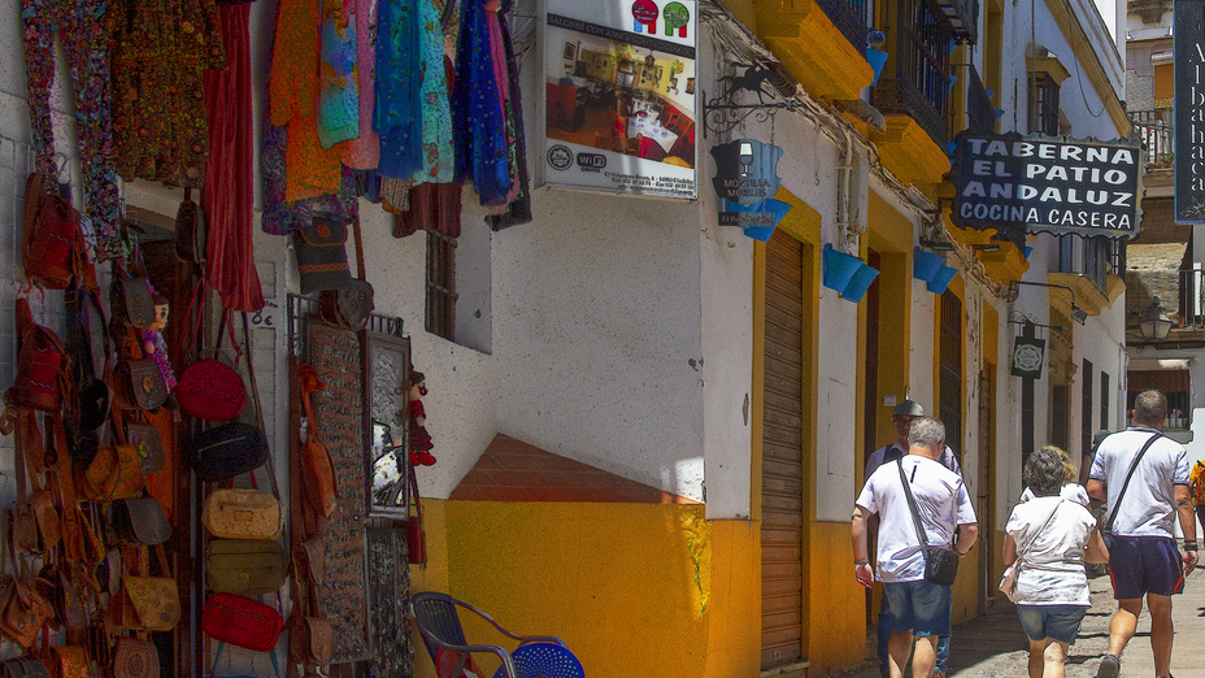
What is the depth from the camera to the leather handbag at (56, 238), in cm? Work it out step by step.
Opposite edges: (44, 178), (39, 284)
Actual span across the view ~ 30.1 cm
Span in pixels = sqrt((44 - 39)**2 + (284 - 178)**2) = 106 px
Focal length ~ 2020 px
Depth = focal length * actual span / span in pixels = 2020 * 30.1 / 106 = 573.6 cm
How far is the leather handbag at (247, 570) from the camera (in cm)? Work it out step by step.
Opposite edges: (206, 567), (289, 567)
Actual span across the view ~ 27.8 cm
Span in pixels = 289 - 206 = 83 px
Depth = focal length * actual span / span in pixels = 2020 * 27.8 / 83 = 676.6 cm
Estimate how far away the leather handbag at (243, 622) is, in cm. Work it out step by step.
Opposite edges: (203, 611), (280, 631)
Actual span across the view ~ 26.8 cm
Span in pixels = sqrt((280 - 203)**2 + (631 - 611)**2) = 80 px
Depth = focal length * actual span / span in pixels = 2020 * 26.8 / 80 = 676.7 cm
